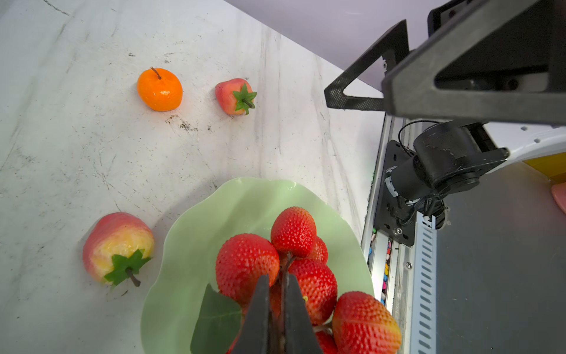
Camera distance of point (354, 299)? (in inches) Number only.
4.8
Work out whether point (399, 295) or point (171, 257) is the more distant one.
point (399, 295)
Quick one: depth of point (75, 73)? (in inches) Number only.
12.1
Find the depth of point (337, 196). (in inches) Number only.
13.3
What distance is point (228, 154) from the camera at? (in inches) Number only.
12.5
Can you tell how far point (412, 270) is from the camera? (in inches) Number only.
12.5
